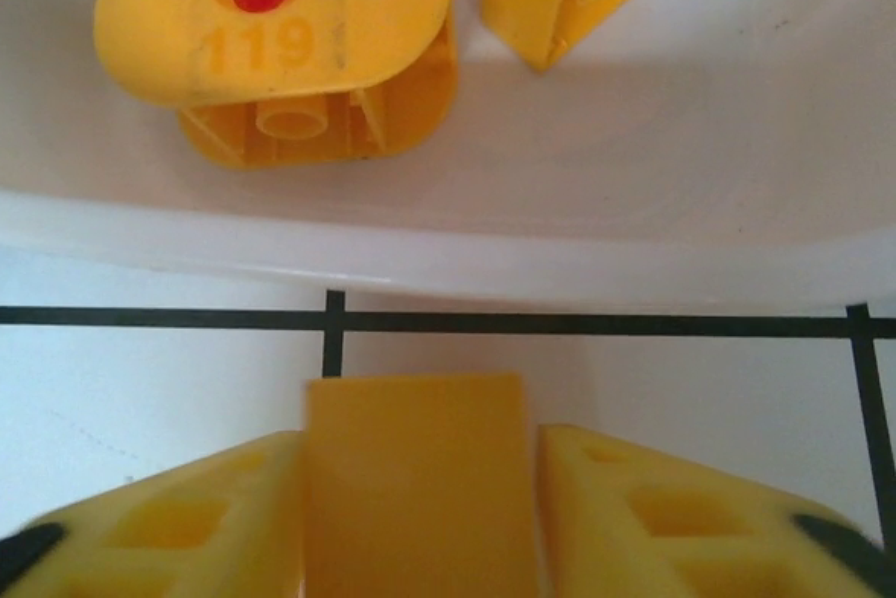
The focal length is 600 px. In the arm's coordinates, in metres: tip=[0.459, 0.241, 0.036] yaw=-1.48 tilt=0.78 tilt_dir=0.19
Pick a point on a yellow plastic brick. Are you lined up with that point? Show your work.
Yellow plastic brick: pixel (417, 446)
Spot straight below the gripper: (422, 461)
Offset right in the image ~ 0.000 m
Offset up in the image ~ 0.003 m
Image right, in the arm's axes = (cos(yaw), sin(yaw)) = (cos(-1.48), sin(-1.48)) = (0.091, -0.996)
Image up, in the arm's axes = (-sin(yaw), cos(yaw)) = (0.996, 0.091)
Move = offset right * image right + offset up * image up = 0.000 * (0.091, -0.996) + 0.003 * (0.996, 0.091) = (0.003, 0.000) m
Goal = tip + move = (0.459, 0.241) + (0.003, 0.000) = (0.462, 0.241) m
Length of the move = sqrt(0.003**2 + 0.000**2) = 0.003 m
Lined up (within 0.02 m)? 0.003 < 0.02, so yes
